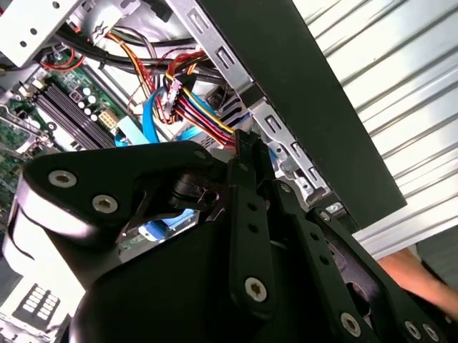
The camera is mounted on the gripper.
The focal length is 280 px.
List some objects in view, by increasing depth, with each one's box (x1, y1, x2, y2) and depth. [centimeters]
1. blue flat cable: [142, 87, 165, 144]; 15.2 cm
2. blue flat cable: [145, 221, 167, 240]; 22.4 cm
3. blue flat cable: [162, 209, 195, 229]; 22.5 cm
4. multicolored wire bundle: [107, 33, 165, 118]; 25.1 cm
5. blue flat cable: [114, 134, 127, 147]; 29.7 cm

